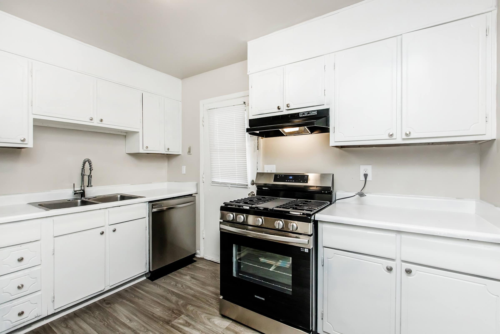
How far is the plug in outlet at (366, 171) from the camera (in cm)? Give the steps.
Edges: (367, 165), (367, 180)
Actual size ≈ 14.1 cm
Size in the image = 180 − 165 = 15 px
Focal length ≈ 230 px
Depth = focal length × actual size ÷ size in the image = 230 × 14.1 ÷ 15 = 216.2 cm
